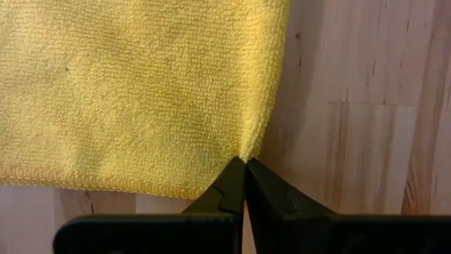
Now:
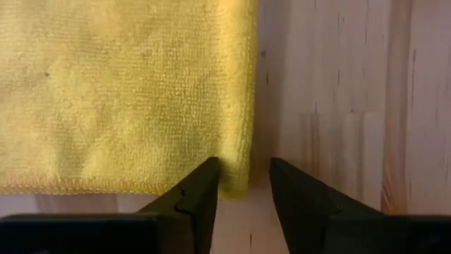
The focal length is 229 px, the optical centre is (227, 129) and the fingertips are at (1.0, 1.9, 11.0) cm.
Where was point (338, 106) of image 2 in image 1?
[370, 96]
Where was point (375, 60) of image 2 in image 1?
[414, 50]
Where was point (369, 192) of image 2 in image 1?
[392, 188]
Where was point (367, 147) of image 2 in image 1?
[395, 141]
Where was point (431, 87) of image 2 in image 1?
out of view
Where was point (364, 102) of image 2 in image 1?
[398, 94]
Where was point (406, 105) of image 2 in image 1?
[441, 99]
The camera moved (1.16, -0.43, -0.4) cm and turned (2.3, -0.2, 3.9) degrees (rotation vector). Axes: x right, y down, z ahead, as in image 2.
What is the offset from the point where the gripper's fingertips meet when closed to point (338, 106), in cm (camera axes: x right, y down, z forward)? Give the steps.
Same point in image 1: (370, 96)
Lens distortion: small
With the camera's turn undone = (370, 96) rotated by (-2.3, 0.2, -3.9) degrees = (368, 96)
Parallax in x = 368 - 338 = 30 px
Pixels from centre = 368 - 227 = 141 px
Depth = (focal length * move right - pixels from centre * move ahead) / parallax = (229 * 1.16 - 141 * (-0.4)) / 30 = (265.64 - (-56.4)) / 30 = 322.04 / 30 = 10.7 cm
Right of the camera = (x - centre x) * depth / focal length = (338 - 227) * 10.7 / 229 = 5.2 cm
Down from the camera = (y - centre y) * depth / focal length = (106 - 129) * 10.7 / 229 = -1.1 cm
From the fingertips = (right, down, depth) - fingertips = (5.2, -1.1, 10.7) - (1.0, 1.9, 11.0) = (4.2, -3.0, -0.3) cm
Is that point where the fingertips would close? no
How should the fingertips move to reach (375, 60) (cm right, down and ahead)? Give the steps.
Same point in image 1: (414, 50)
Lens distortion: small
With the camera's turn undone = (414, 50) rotated by (-2.3, 0.2, -3.9) degrees = (407, 48)
Parallax in x = 407 - 375 = 32 px
Pixels from centre = 407 - 227 = 180 px
Depth = (focal length * move right - pixels from centre * move ahead) / parallax = (229 * 1.16 - 180 * (-0.4)) / 32 = (265.64 - (-72)) / 32 = 337.64 / 32 = 10.6 cm
Right of the camera = (x - centre x) * depth / focal length = (375 - 227) * 10.6 / 229 = 6.9 cm
Down from the camera = (y - centre y) * depth / focal length = (60 - 129) * 10.6 / 229 = -3.2 cm
From the fingertips = (right, down, depth) - fingertips = (6.9, -3.2, 10.6) - (1.0, 1.9, 11.0) = (5.9, -5.1, -0.4) cm
Is that point where the fingertips would close? no
